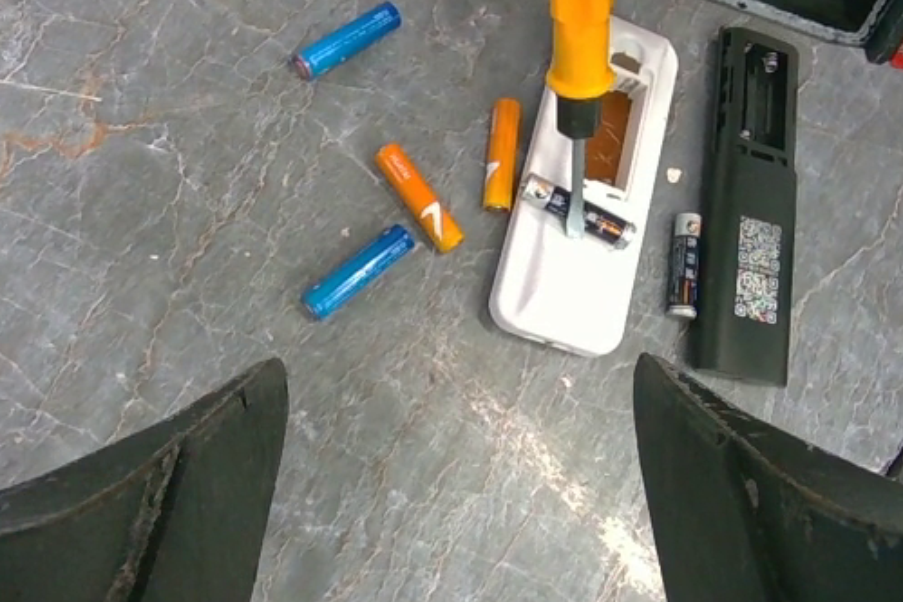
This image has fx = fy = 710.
- Determine how far the end effector tips are from the black remote at column 744, row 212. Measure in centimeters.
- Approximately 17.7 cm.
- L/R offset to the white remote at column 556, row 288 from the tips, in centimeters?
- 3.3 cm to the right.
- I want to know how far the white remote at column 556, row 288 is from the camera. Measure in centimeters.
- Approximately 24.8 cm.
